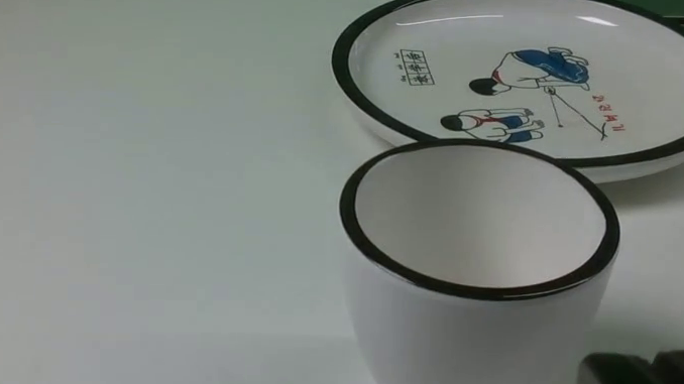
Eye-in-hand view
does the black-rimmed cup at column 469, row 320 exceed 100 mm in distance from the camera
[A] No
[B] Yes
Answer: [B] Yes
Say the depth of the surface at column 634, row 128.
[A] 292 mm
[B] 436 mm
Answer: [B] 436 mm
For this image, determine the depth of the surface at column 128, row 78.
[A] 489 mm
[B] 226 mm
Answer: [A] 489 mm
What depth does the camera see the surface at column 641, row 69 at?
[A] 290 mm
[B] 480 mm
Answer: [B] 480 mm
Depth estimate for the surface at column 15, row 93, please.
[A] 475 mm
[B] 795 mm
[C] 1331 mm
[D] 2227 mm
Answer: [A] 475 mm
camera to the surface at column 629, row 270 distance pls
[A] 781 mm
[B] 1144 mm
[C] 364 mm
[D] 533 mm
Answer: [C] 364 mm
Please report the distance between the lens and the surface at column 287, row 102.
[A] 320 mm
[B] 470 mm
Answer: [B] 470 mm
